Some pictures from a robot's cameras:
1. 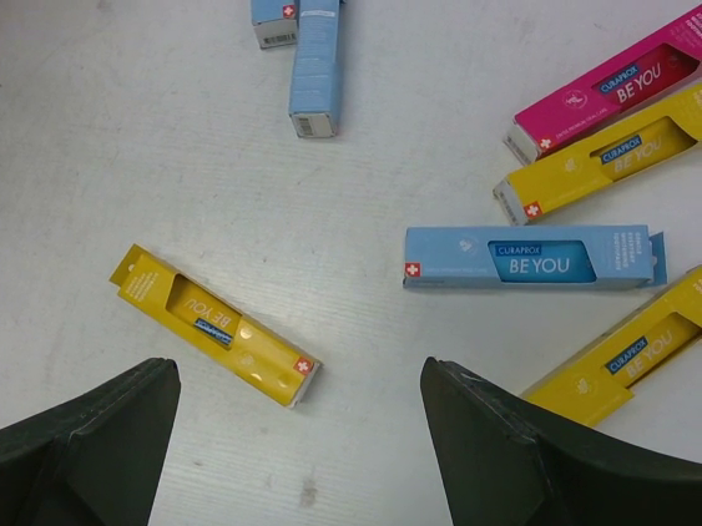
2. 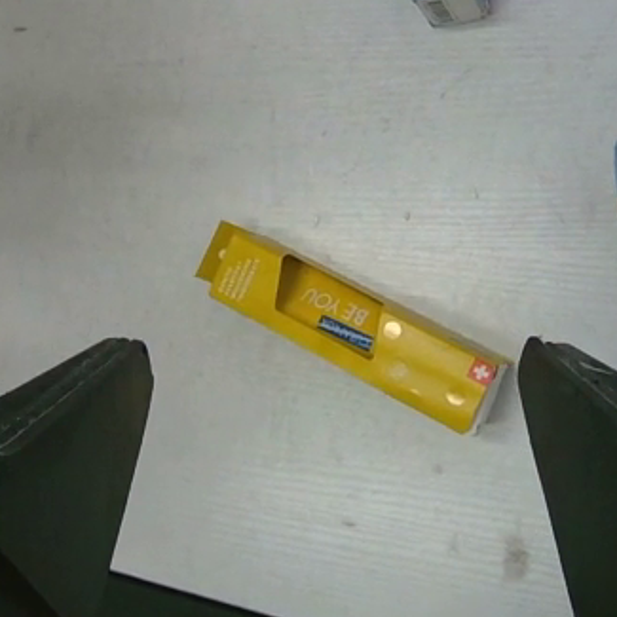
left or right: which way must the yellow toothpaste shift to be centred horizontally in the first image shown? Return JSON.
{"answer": "left"}
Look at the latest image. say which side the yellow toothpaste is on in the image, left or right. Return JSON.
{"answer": "right"}
